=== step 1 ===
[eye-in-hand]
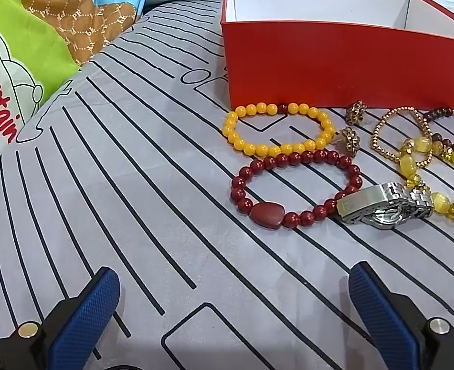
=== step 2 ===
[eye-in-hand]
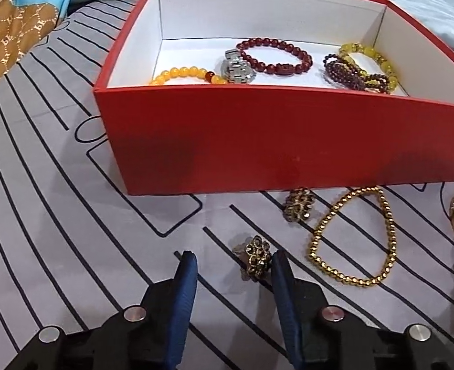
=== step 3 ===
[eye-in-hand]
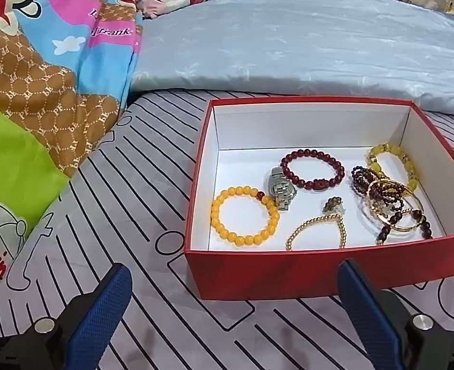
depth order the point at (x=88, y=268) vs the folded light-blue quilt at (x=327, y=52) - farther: The folded light-blue quilt at (x=327, y=52)
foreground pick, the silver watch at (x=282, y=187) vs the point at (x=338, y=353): The point at (x=338, y=353)
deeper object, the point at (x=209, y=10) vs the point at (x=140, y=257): The point at (x=209, y=10)
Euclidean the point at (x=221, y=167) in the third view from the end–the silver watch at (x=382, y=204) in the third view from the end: 9.2 centimetres
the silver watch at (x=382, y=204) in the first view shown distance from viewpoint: 12.8 centimetres
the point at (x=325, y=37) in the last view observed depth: 53.3 centimetres
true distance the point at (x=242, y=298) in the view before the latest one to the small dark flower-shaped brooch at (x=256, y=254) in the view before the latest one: 2.0 centimetres
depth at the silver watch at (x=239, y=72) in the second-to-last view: 19.7 centimetres
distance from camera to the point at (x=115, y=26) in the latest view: 54.5 centimetres
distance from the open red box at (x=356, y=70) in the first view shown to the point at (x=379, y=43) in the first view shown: 2.5 centimetres
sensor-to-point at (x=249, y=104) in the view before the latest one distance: 10.5 centimetres
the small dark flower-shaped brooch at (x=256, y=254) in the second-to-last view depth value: 12.5 centimetres
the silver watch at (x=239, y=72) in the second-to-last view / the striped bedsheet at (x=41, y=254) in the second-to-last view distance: 17.0 centimetres
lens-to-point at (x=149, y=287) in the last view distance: 21.7 centimetres
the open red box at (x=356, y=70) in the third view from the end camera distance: 17.2 centimetres
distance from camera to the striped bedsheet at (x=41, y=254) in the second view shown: 12.5 centimetres
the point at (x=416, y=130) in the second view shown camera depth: 12.0 centimetres
